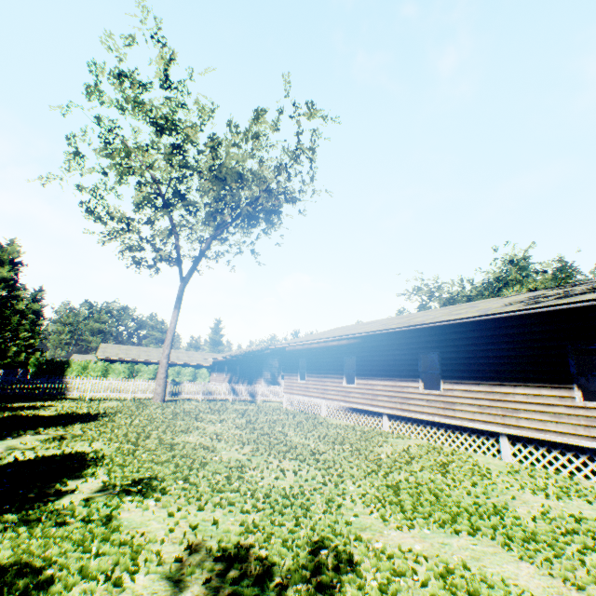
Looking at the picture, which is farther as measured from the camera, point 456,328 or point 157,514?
point 456,328

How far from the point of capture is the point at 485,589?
3264 millimetres

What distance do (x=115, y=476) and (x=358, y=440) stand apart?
7.76 m

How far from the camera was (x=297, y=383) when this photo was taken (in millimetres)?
20703

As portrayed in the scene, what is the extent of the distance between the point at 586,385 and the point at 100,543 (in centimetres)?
2086

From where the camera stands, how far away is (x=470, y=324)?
10.9 meters

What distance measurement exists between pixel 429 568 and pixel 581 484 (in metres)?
6.19

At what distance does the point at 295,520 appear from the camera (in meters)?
4.72

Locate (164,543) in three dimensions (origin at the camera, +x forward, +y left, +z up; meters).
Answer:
(3.89, 1.74, -3.20)

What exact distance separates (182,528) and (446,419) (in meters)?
9.83

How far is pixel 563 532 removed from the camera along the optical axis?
15.1 ft

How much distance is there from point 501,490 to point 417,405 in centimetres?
565

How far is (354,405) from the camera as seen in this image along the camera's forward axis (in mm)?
15281

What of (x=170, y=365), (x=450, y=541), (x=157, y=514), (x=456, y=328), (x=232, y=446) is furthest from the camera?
(x=170, y=365)

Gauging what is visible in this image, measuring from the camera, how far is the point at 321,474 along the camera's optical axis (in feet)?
22.5

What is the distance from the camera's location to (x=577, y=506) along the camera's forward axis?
5.95 m

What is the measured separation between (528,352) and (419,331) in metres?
4.06

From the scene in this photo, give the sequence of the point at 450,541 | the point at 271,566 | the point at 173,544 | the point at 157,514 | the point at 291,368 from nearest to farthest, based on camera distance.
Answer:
the point at 271,566 → the point at 173,544 → the point at 450,541 → the point at 157,514 → the point at 291,368

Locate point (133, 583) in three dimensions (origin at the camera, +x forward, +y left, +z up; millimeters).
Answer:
(3135, 1729, -3003)

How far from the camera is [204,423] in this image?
1295 centimetres

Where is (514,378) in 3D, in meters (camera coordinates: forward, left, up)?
(9.41, -6.83, -2.54)

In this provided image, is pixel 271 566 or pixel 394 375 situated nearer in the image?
pixel 271 566

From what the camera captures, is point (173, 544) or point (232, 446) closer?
point (173, 544)
